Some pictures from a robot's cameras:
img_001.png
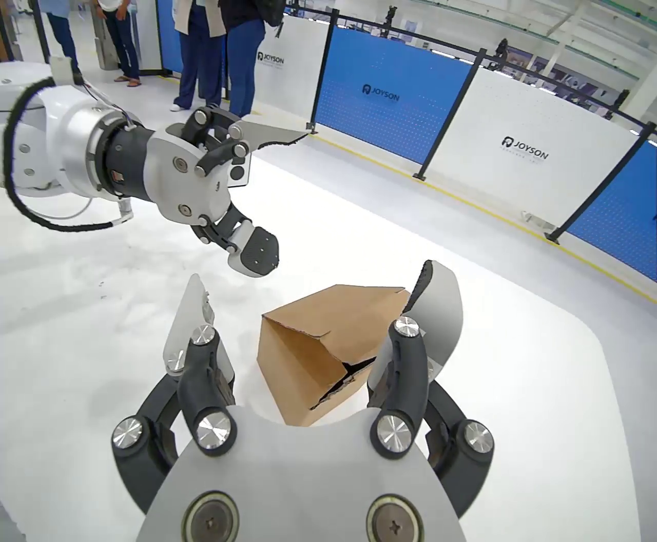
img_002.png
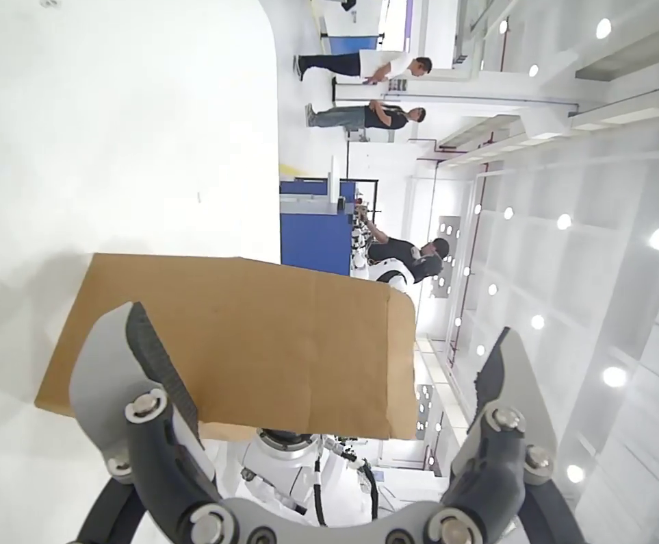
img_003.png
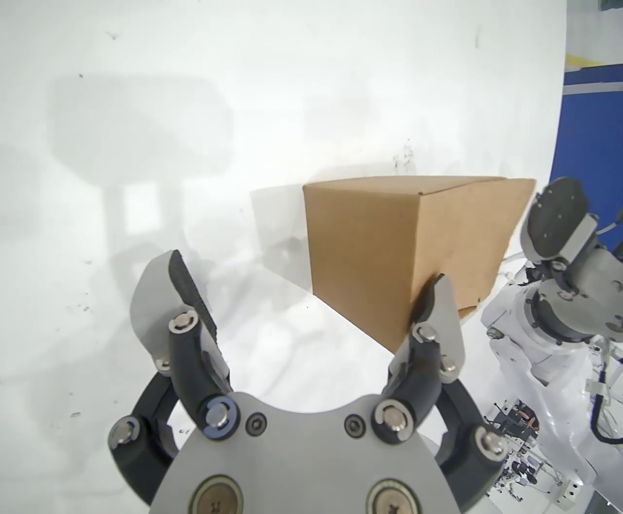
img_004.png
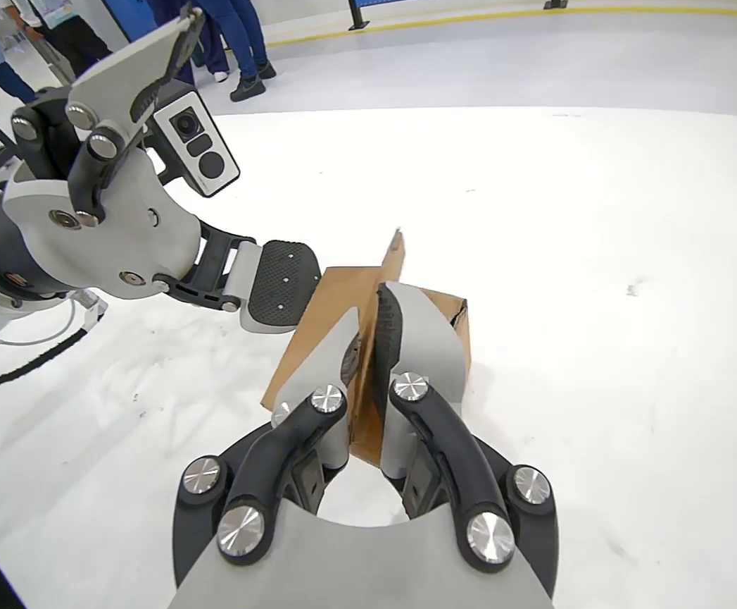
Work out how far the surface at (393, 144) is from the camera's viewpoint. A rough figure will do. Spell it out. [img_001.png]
nine feet
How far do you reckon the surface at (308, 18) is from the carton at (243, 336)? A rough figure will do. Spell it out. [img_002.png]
eighteen feet
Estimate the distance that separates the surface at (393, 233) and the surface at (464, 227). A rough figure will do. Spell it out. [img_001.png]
seven feet
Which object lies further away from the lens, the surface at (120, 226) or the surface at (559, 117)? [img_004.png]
the surface at (559, 117)
